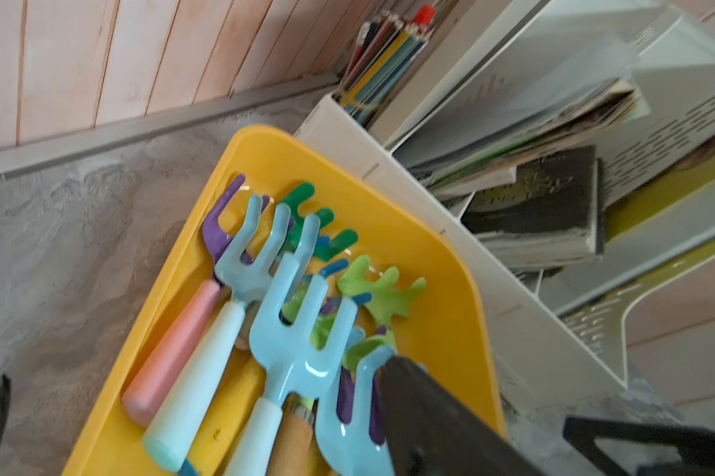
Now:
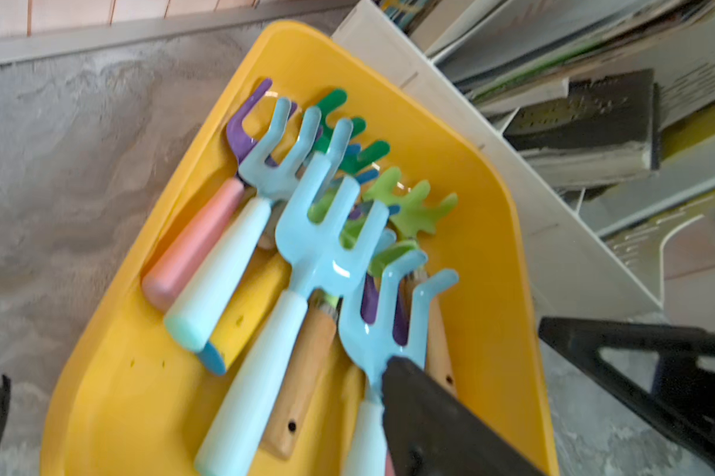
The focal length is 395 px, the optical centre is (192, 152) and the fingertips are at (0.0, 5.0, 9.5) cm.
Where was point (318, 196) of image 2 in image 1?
[290, 293]
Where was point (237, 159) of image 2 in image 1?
[214, 258]
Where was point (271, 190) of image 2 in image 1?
[245, 290]
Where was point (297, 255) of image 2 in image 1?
[271, 359]
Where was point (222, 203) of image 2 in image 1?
[199, 307]
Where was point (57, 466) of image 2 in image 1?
out of view
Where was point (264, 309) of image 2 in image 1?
[241, 419]
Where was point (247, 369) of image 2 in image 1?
out of view
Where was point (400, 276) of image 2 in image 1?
[375, 369]
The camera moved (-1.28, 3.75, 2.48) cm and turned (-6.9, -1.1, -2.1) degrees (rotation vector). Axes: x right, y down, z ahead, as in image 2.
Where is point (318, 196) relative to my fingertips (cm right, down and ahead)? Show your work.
In image 1: (290, 293)
Lens distortion: small, but non-square pixels can throw off triangulation
Depth ≈ 28.0 cm
Right of the camera ≈ 9.0 cm
Down from the camera ≈ 2.9 cm
From the fingertips = (right, down, depth) - fingertips = (9.0, 2.9, 28.0) - (0.0, 5.0, 9.5) = (9.0, -2.1, 18.5) cm
Would closing now pinch that exact spot? no
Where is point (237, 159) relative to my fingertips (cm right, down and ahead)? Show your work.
In image 1: (214, 258)
Lens distortion: small, but non-square pixels can throw off triangulation
Depth ≈ 31.2 cm
Right of the camera = (x - centre x) * depth / focal length = (237 - 192) * 31.2 / 395 = 3.6 cm
Down from the camera = (y - centre y) * depth / focal length = (159 - 152) * 31.2 / 395 = 0.6 cm
From the fingertips = (right, down, depth) - fingertips = (3.6, 0.6, 31.2) - (0.0, 5.0, 9.5) = (3.6, -4.4, 21.7) cm
Would closing now pinch that exact spot? no
